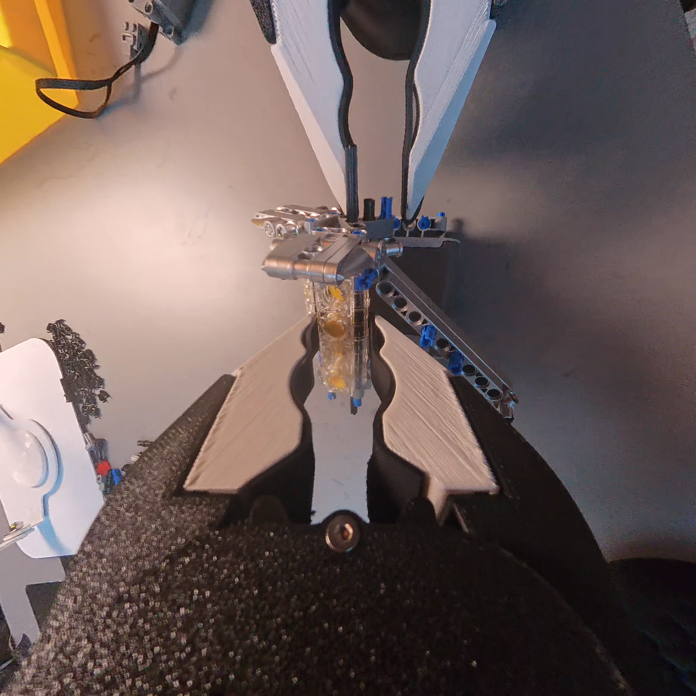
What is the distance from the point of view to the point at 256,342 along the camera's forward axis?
0.228 m

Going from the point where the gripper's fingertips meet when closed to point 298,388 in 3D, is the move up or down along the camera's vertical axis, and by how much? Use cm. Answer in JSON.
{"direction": "down", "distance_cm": 2.8}

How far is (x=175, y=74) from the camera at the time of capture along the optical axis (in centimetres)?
21.9

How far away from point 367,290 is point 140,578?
99mm

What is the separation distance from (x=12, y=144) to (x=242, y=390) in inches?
14.64

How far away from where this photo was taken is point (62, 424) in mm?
293

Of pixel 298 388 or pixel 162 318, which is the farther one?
pixel 162 318

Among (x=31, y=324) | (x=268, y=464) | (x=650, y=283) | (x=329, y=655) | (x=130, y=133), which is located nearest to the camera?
(x=329, y=655)

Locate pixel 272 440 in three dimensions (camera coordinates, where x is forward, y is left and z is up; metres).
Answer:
(0.074, 0.019, -0.023)

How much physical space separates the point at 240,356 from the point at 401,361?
16.7 centimetres

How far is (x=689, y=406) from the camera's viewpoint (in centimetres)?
15.7

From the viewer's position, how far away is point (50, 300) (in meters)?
0.283

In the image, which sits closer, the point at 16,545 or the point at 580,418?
the point at 580,418

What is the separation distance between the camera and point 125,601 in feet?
0.147

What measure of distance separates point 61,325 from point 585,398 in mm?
433

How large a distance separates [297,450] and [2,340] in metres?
0.428

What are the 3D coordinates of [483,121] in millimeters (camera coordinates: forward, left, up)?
(169, -78, 131)

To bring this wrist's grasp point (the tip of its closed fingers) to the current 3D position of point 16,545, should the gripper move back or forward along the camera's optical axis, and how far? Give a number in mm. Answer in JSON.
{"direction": "forward", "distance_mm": 192}

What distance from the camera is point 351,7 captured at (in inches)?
6.69

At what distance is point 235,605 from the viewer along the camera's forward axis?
4.4cm

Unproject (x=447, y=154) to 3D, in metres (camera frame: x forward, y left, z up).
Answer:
(0.176, -0.060, 0.117)

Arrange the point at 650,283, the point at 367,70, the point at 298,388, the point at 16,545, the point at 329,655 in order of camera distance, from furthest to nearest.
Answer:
the point at 16,545, the point at 367,70, the point at 650,283, the point at 298,388, the point at 329,655

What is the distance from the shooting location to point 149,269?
0.247 meters

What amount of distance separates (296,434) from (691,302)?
213 millimetres

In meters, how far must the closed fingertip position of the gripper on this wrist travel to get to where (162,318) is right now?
0.185

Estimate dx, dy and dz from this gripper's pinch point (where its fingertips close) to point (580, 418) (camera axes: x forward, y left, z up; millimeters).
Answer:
(20, -137, -56)

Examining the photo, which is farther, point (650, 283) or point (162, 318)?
point (162, 318)
